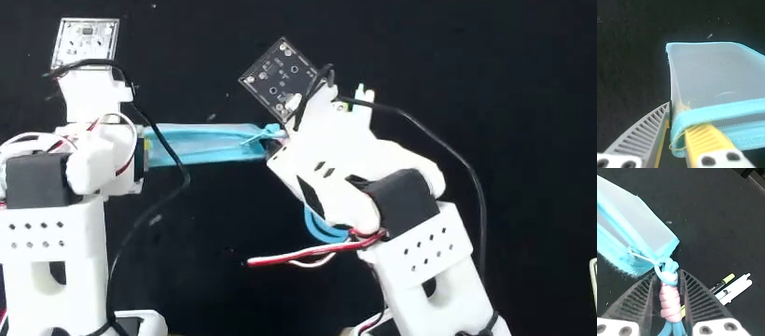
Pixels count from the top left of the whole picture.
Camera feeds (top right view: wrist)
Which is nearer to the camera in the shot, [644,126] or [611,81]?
[644,126]

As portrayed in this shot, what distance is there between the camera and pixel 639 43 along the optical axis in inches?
11.80

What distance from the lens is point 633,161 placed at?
7.3 centimetres

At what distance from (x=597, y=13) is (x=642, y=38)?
10.1cm

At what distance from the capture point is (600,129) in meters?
0.291

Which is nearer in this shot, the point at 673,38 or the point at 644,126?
the point at 644,126

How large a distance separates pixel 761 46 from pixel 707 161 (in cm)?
27.2

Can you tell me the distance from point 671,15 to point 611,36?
0.121m

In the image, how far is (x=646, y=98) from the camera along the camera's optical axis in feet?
0.950

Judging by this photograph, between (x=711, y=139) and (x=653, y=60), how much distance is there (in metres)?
0.229

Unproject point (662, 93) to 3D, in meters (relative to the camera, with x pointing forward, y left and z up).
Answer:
(0.289, 0.033, -0.017)

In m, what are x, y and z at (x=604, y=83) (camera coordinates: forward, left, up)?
(0.297, 0.138, 0.002)

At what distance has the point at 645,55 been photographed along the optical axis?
0.296 metres

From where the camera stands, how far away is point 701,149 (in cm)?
8.2

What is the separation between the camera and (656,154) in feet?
0.310

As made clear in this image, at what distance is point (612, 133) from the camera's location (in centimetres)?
28.9
